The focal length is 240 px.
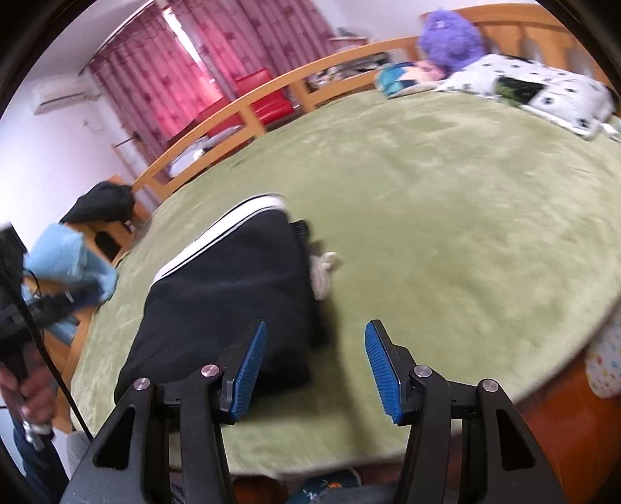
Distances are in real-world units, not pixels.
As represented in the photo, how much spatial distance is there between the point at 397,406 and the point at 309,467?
151 millimetres

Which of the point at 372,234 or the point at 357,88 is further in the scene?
the point at 357,88

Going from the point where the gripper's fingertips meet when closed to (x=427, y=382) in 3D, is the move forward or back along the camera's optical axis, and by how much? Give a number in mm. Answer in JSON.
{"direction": "back", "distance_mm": 62}

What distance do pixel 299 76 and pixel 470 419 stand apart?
1224mm

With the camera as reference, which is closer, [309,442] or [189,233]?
[309,442]

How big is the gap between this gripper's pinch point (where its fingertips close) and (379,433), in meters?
0.10

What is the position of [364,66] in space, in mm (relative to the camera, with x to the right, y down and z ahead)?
(421, -1694, 1491)

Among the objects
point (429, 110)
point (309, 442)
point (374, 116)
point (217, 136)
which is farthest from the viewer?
point (217, 136)

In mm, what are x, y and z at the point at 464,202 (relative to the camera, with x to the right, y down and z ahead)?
(186, -78, 250)

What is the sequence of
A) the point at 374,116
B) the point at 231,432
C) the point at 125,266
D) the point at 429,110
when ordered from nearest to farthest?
the point at 231,432
the point at 429,110
the point at 374,116
the point at 125,266

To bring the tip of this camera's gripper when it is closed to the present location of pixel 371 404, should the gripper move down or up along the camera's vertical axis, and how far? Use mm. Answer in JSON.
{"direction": "down", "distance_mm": 74}

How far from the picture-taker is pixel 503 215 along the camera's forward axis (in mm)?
210

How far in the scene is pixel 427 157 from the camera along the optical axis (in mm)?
350

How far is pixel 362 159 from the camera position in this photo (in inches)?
17.64

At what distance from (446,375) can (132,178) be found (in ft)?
8.78

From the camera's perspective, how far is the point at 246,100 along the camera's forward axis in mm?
893

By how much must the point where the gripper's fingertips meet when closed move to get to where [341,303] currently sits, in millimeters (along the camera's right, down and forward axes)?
(25, 3, 110)

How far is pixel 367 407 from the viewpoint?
0.530 ft

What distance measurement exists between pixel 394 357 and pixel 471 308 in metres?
0.14

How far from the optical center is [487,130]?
33.8 cm

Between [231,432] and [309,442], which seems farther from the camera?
[231,432]

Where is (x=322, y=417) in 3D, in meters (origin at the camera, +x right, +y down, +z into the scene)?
(0.006, 0.128, 0.171)

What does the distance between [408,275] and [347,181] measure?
0.25 metres

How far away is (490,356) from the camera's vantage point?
5.48 inches

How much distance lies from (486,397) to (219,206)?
28.25 inches

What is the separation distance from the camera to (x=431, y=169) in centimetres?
32.4

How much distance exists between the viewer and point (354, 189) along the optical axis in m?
0.38
